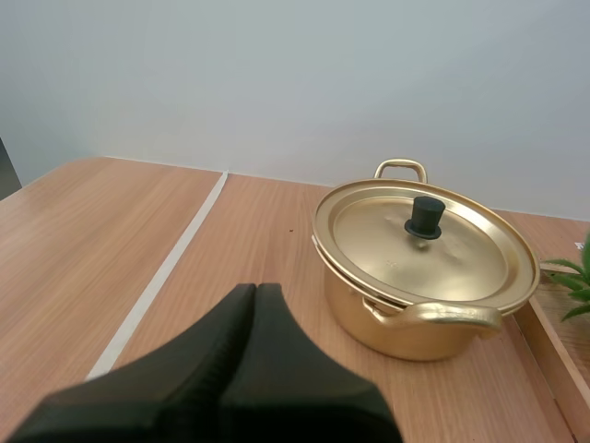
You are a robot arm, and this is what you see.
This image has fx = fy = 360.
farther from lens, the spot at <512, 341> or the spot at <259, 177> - the spot at <259, 177>
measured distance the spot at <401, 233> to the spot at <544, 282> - 184 millimetres
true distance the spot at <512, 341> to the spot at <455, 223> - 108 millimetres
